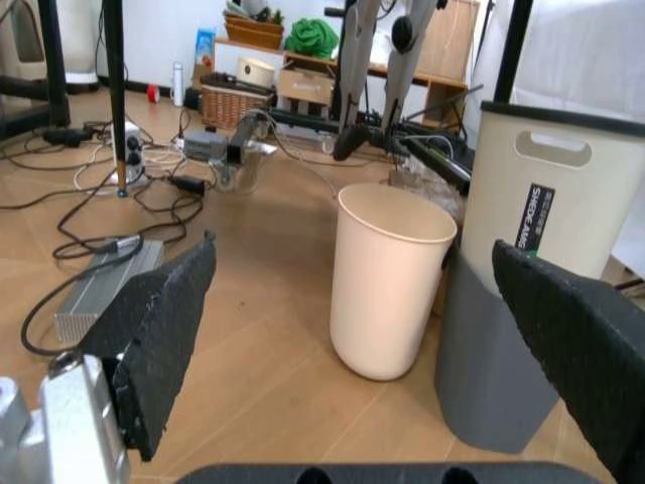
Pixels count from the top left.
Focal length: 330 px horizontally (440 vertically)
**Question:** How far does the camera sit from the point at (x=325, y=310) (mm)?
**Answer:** 809

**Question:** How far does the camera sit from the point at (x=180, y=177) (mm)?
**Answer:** 1247

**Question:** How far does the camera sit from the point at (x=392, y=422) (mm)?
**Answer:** 586

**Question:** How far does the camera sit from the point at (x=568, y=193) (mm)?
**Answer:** 410

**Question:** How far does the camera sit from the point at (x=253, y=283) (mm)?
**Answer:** 848

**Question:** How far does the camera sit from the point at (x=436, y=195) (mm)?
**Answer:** 910

